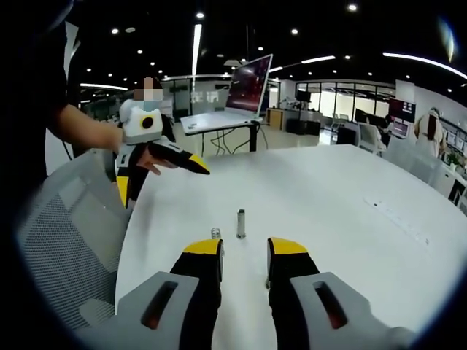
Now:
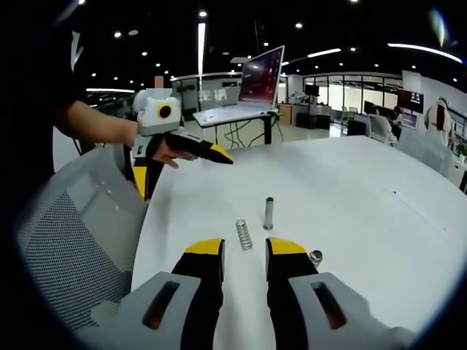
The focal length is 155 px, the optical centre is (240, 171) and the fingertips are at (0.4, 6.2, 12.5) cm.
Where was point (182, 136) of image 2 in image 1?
[164, 146]
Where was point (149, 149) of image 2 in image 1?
[133, 157]
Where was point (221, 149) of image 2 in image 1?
[199, 160]
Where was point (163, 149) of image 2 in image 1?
[146, 156]
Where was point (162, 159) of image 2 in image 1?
[146, 165]
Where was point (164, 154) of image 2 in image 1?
[147, 162]
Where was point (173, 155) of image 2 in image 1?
[155, 163]
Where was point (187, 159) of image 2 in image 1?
[168, 167]
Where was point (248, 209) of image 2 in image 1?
[225, 218]
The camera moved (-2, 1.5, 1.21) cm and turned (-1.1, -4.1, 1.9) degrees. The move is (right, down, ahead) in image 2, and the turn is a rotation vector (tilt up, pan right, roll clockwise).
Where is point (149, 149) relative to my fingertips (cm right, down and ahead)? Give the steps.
In image 1: (133, 157)
Lens distortion: too large to triangulate
Estimated depth ≈ 21.3 cm
Right of the camera ≈ -14.2 cm
Down from the camera ≈ -3.5 cm
From the fingertips = (right, down, depth) - fingertips = (-14.2, -3.5, 21.3) - (0.4, 6.2, 12.5) = (-14.6, -9.7, 8.8) cm
Between the fingers? no
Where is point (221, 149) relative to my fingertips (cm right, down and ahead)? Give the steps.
In image 1: (199, 160)
Lens distortion: small
Corrected for the turn = (199, 160) rotated by (1.1, 4.1, -1.9) degrees = (210, 158)
Parallax in x = 210 - 221 = -11 px
Pixels from centre = 210 - 240 = -30 px
Depth = (focal length · move right - pixels from centre · move ahead) / parallax = (155 · (-2) - (-30) · 1.21) / (-11) = (-310 - (-36.3)) / (-11) = -273.7 / (-11) = 24.9 cm
Right of the camera = (x - centre x) · depth / focal length = (221 - 240) · 24.9 / 155 = -3.1 cm
Down from the camera = (y - centre y) · depth / focal length = (149 - 171) · 24.9 / 155 = -3.5 cm
From the fingertips = (right, down, depth) - fingertips = (-3.1, -3.5, 24.9) - (0.4, 6.2, 12.5) = (-3.5, -9.7, 12.4) cm
Between the fingers? no
